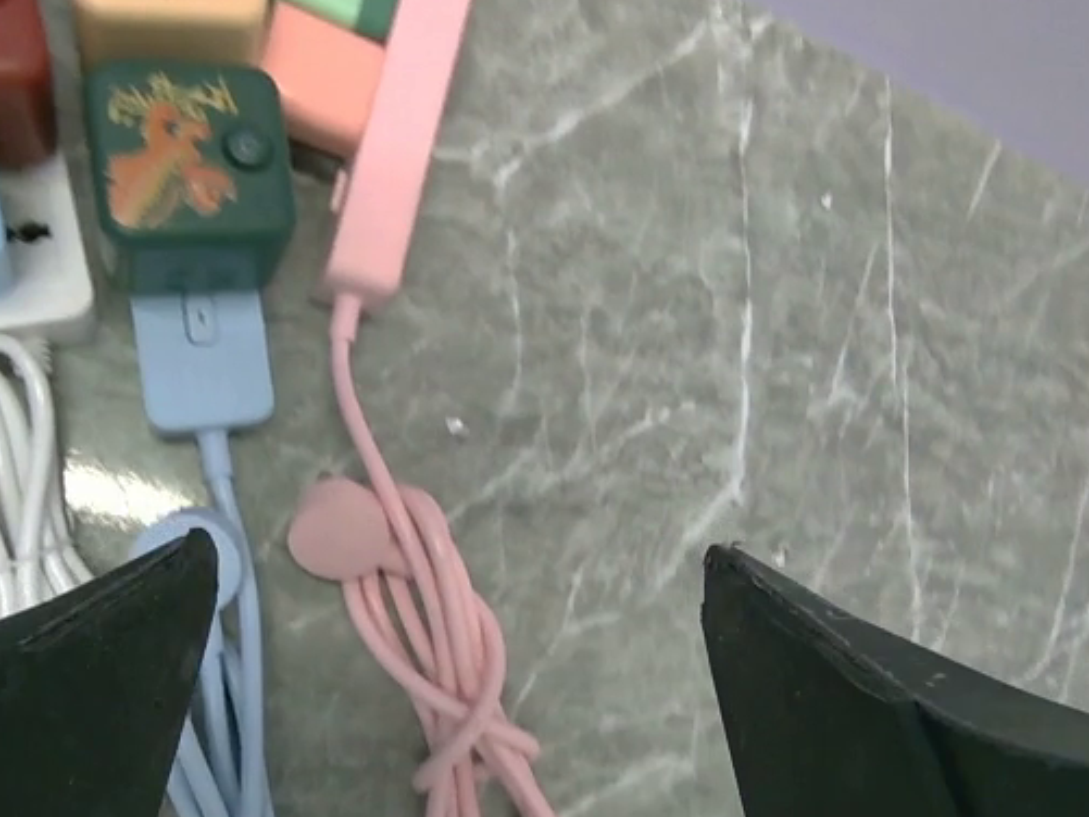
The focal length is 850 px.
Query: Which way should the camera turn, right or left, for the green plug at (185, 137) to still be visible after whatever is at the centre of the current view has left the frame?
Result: left
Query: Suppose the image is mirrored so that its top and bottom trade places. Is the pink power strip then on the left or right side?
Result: left
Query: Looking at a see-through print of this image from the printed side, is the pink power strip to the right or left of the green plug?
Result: right
